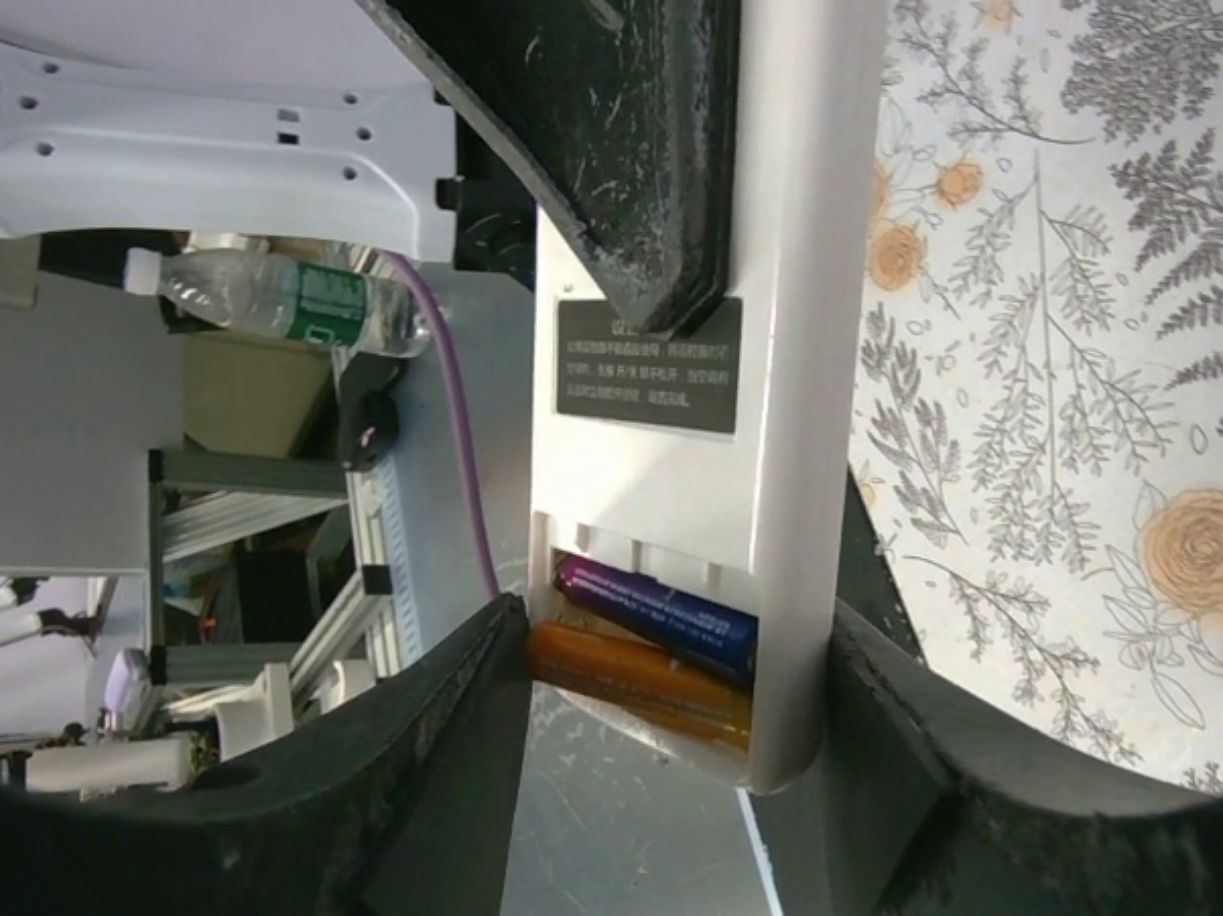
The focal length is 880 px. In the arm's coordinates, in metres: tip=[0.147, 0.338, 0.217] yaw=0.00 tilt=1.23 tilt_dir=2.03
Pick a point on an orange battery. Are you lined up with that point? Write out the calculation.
Orange battery: pixel (596, 665)
Where the gripper would land if lowered vertically: (667, 605)
Offset right in the image: about 0.010 m, after correcting for the viewing angle (in raw pixels, the point is left of the landing spot)
Offset up in the image: about -0.008 m
Image right, in the arm's axes = (cos(yaw), sin(yaw)) = (cos(0.00), sin(0.00)) = (1.000, 0.000)
Image up, in the arm's axes = (-sin(yaw), cos(yaw)) = (0.000, 1.000)
Move = offset right * image right + offset up * image up = 0.010 * (1.000, 0.000) + (-0.008) * (0.000, 1.000) = (0.010, -0.008) m
Target = tip + move = (0.147, 0.338) + (0.010, -0.008) = (0.157, 0.330) m
Distance to move = sqrt(0.010^2 + (-0.008)^2) = 0.013 m
Lined up (within 0.02 m)? 0.013 < 0.02, so yes
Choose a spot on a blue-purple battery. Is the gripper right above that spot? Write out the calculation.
Blue-purple battery: pixel (697, 628)
Where the gripper would land if lowered vertically: (667, 605)
Offset right in the image: about 0.028 m
Offset up in the image: about -0.003 m
Image right, in the arm's axes = (cos(yaw), sin(yaw)) = (cos(0.00), sin(0.00)) = (1.000, 0.000)
Image up, in the arm's axes = (-sin(yaw), cos(yaw)) = (0.000, 1.000)
Move = offset right * image right + offset up * image up = 0.028 * (1.000, 0.000) + (-0.003) * (0.000, 1.000) = (0.028, -0.003) m
Target = tip + move = (0.147, 0.338) + (0.028, -0.003) = (0.175, 0.335) m
Distance to move = sqrt(0.028^2 + (-0.003)^2) = 0.028 m
Lined up (within 0.02 m)? 0.028 >= 0.02, so no
